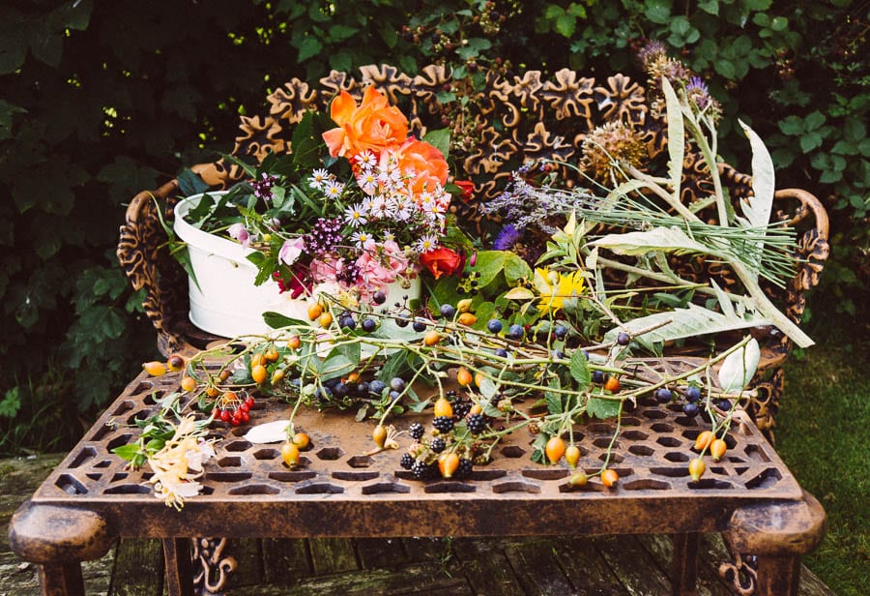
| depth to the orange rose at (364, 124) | 113 cm |
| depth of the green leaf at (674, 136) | 126 cm |
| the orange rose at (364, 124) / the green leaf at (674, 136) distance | 35 cm |
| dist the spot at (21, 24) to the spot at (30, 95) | 12 cm |
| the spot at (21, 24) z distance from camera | 138 cm |
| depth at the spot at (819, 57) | 164 cm |
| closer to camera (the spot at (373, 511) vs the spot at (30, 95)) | The spot at (373, 511) |
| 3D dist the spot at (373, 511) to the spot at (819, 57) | 107 cm |
